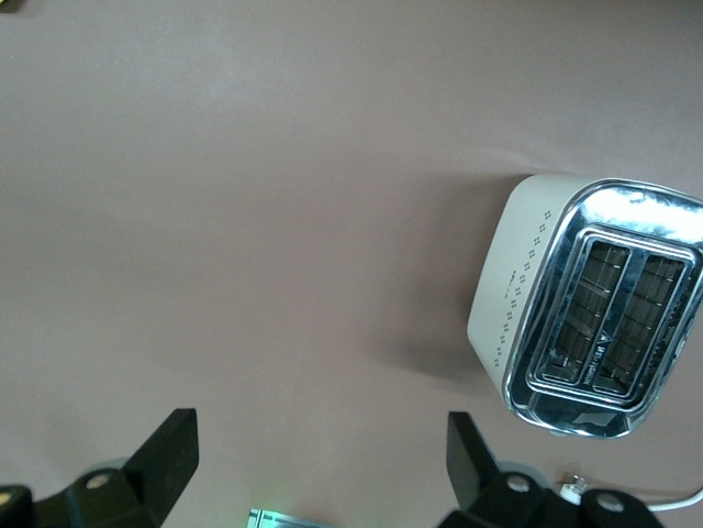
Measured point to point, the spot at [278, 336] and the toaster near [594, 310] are 38.9 centimeters apart.
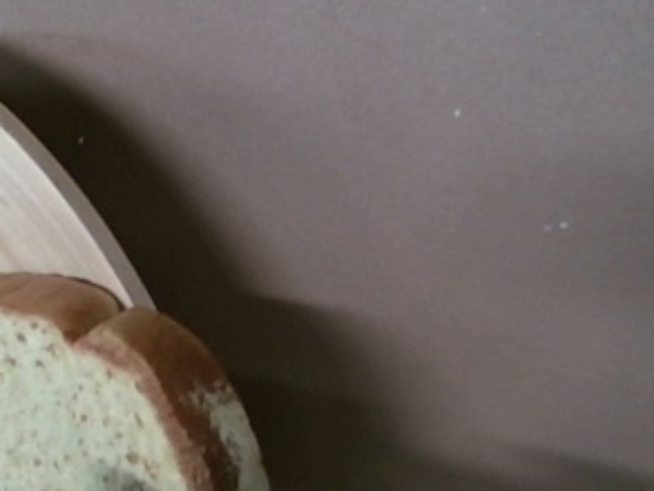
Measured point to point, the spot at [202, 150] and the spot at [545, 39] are 8.4 centimeters apart.
